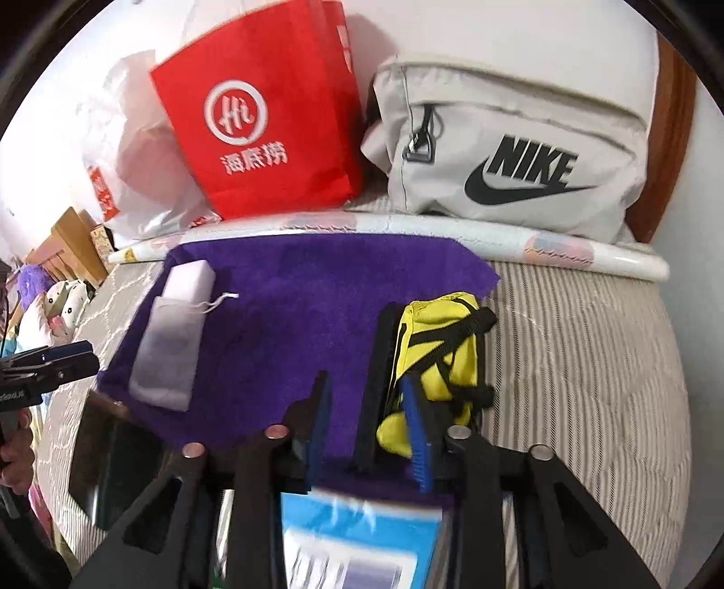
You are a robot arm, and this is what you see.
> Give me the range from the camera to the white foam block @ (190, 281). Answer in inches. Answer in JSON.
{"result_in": 9.7}
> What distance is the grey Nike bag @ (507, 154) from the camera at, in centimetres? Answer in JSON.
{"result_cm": 20.6}
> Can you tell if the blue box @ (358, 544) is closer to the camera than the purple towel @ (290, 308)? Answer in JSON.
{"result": true}
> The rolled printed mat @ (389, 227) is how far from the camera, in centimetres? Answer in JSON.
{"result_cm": 25.2}
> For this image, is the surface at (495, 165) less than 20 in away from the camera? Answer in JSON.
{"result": true}
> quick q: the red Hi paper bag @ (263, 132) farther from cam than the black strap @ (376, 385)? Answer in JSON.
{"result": true}
